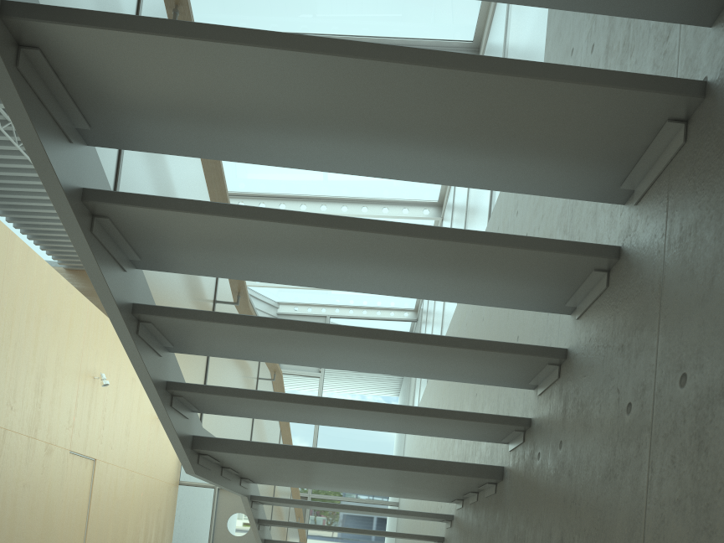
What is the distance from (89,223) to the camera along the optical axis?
87.2 inches

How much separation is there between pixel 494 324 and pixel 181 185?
6.52ft

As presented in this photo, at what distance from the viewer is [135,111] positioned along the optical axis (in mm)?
2030

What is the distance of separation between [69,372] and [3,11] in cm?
852

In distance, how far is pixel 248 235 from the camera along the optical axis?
2239mm

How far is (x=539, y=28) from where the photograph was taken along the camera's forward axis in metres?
4.46

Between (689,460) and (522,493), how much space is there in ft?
5.05

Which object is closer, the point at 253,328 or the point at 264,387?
the point at 253,328

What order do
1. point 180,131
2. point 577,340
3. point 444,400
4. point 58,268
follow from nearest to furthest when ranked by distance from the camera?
point 180,131, point 577,340, point 444,400, point 58,268

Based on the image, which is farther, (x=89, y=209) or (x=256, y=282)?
(x=256, y=282)

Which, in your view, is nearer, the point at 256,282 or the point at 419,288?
the point at 419,288

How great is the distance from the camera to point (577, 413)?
7.34 feet

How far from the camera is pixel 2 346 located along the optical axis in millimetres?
7872

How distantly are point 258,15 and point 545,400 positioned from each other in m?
6.01

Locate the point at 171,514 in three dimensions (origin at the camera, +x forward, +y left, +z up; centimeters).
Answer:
(1410, 399, -485)

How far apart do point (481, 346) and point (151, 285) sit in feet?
4.16

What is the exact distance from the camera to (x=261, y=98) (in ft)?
6.27

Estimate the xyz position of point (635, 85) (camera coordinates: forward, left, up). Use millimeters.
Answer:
(1715, -592, 382)

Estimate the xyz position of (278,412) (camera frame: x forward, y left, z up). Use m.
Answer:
(3.16, 0.38, -0.61)

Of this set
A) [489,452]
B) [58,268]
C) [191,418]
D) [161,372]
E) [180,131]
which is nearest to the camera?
[180,131]

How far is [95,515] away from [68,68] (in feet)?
32.2

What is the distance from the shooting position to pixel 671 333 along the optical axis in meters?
1.61

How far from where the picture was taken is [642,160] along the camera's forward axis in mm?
1933
